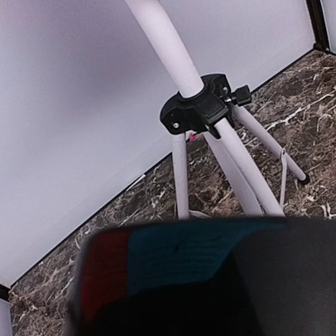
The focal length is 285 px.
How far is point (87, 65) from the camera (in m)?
0.500
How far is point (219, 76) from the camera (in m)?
0.207
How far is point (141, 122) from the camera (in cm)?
62.6
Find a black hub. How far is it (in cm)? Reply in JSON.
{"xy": [199, 109], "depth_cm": 18.8}
